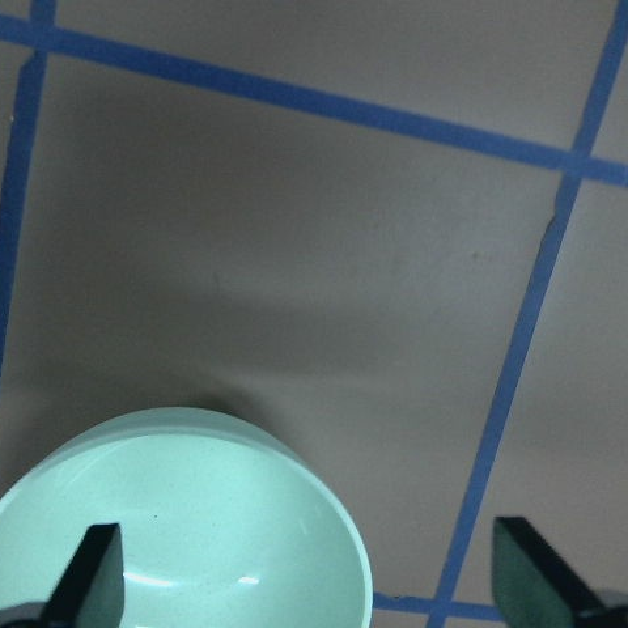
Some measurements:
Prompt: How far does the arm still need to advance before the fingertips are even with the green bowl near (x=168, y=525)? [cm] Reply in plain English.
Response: Looks like 10 cm.

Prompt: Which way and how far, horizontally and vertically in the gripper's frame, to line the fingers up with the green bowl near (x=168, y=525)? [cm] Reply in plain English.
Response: Move the gripper 5 cm left and 5 cm down.

